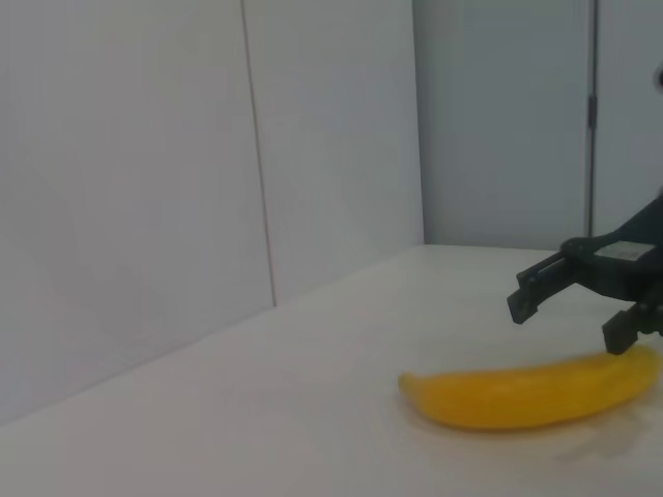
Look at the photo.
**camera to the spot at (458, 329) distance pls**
60.3 centimetres from the camera.

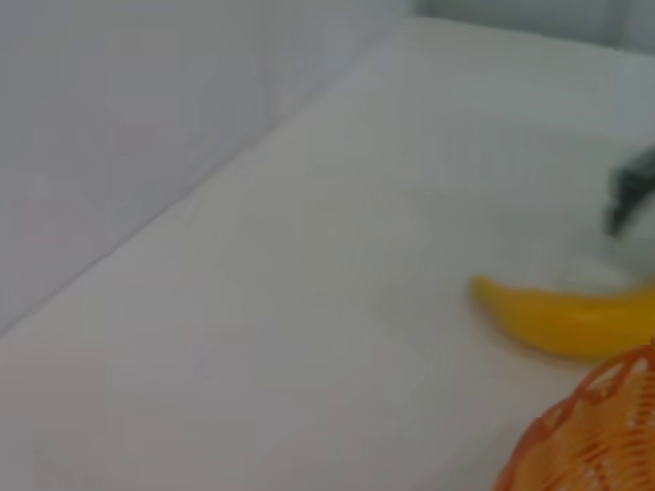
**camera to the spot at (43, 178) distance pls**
43.8 centimetres from the camera.

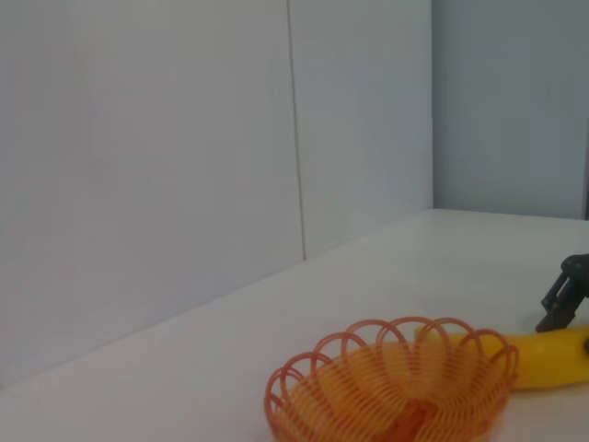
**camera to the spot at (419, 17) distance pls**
89.9 centimetres from the camera.

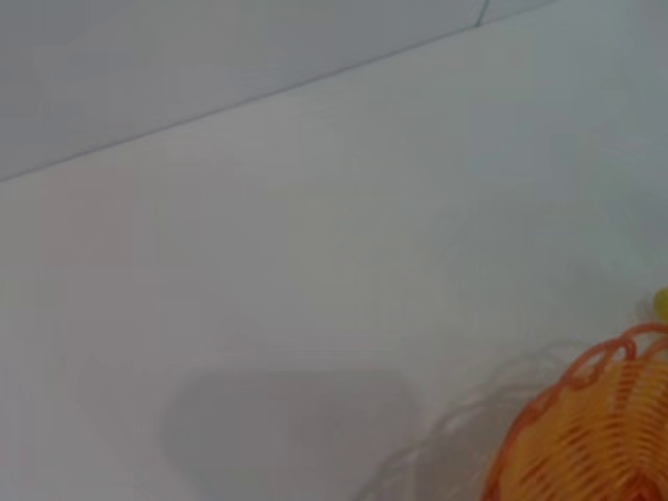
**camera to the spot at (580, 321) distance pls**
34.7 centimetres from the camera.

